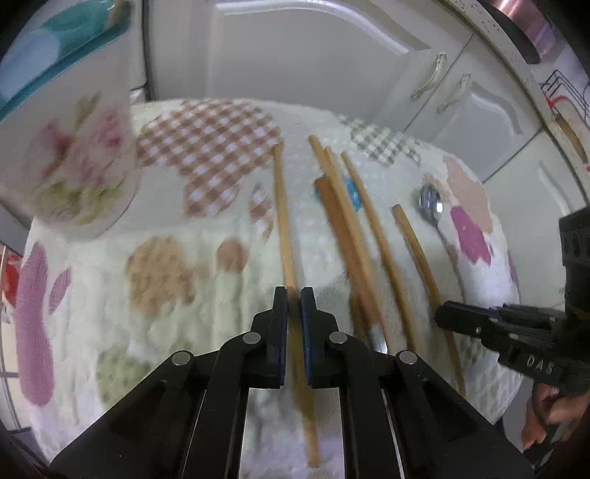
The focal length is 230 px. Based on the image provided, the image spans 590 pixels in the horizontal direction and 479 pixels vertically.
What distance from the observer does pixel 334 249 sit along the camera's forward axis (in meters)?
0.153

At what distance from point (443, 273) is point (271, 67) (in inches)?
12.51

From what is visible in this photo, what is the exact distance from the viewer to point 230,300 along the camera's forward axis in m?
0.123

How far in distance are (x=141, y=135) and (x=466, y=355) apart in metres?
0.358

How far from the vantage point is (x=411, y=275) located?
162mm

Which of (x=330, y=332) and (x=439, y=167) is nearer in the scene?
(x=330, y=332)

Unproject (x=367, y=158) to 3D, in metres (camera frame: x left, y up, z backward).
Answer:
(-0.075, 0.081, -0.206)

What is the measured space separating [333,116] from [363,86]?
0.129 metres

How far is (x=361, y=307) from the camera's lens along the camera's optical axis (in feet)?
0.454

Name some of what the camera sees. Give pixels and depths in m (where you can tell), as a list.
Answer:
- floral cup [74, 158]
- quilted patchwork cloth [166, 221]: 0.132 m
- metal spoon [430, 201]: 0.192 m

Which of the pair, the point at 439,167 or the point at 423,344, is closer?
the point at 423,344

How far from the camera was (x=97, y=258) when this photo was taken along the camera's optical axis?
109 mm

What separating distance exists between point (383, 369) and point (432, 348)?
0.113 metres

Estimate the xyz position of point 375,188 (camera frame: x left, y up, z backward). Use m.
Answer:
(-0.075, 0.047, -0.191)

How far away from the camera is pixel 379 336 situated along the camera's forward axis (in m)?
0.131

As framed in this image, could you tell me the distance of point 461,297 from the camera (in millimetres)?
167

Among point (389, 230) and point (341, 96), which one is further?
point (341, 96)

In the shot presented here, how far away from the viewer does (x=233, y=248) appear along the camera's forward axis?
0.136 m
